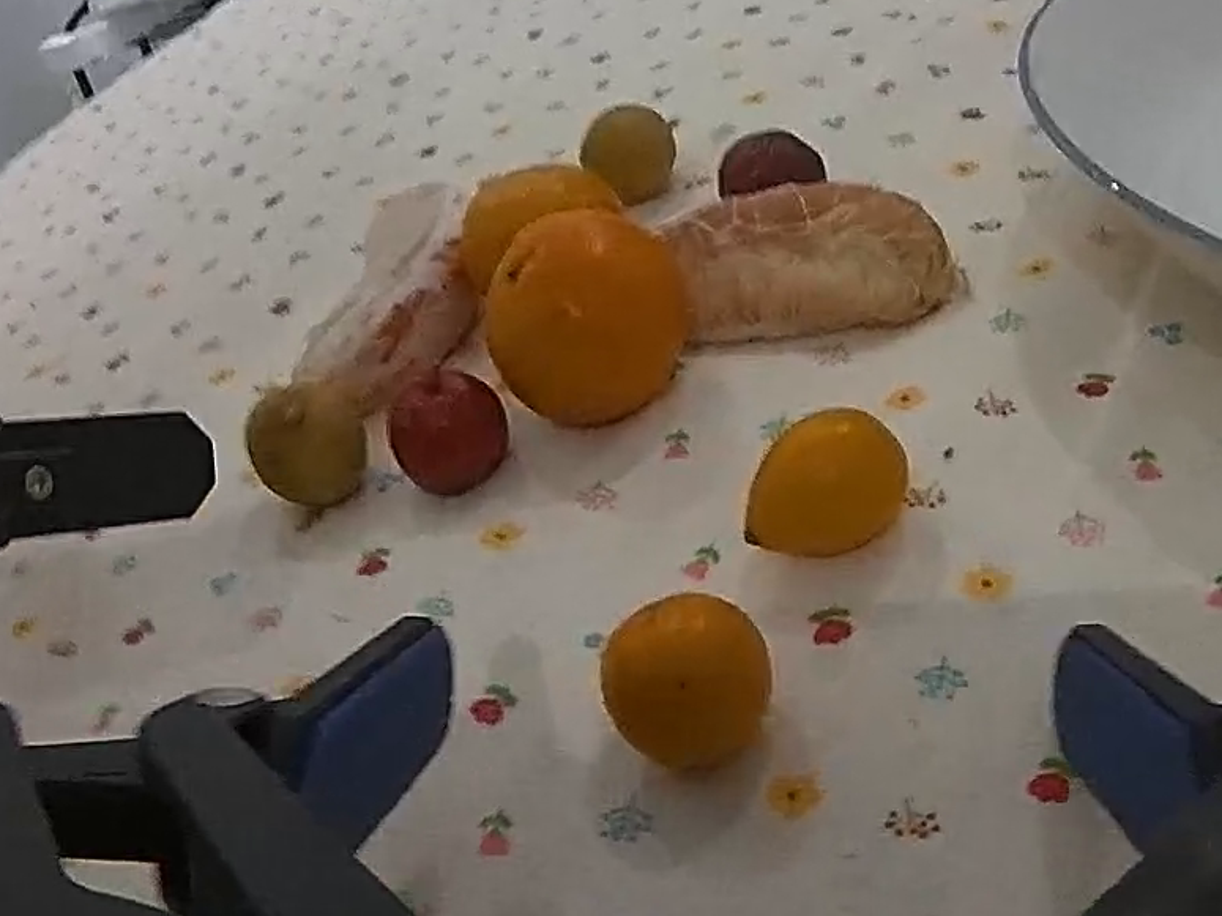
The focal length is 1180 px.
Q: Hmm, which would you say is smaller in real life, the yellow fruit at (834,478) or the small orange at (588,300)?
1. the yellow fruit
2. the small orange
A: 1. the yellow fruit
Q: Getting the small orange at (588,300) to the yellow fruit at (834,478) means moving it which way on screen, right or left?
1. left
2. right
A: 2. right
